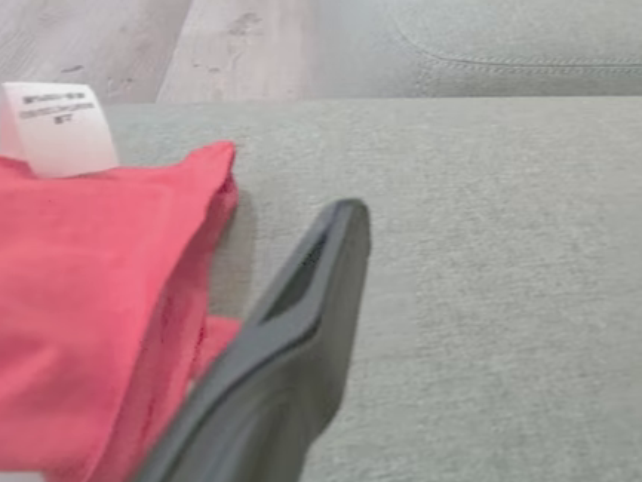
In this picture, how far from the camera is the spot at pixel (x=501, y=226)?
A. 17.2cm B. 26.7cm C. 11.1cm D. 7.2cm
B. 26.7cm
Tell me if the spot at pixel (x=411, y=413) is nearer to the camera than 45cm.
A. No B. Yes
B. Yes
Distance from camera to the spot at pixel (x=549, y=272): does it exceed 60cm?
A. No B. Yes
A. No
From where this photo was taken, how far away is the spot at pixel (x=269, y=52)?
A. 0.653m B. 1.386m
B. 1.386m
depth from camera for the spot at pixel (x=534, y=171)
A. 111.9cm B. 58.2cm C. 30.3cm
C. 30.3cm
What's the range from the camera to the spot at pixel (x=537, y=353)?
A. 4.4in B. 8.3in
B. 8.3in
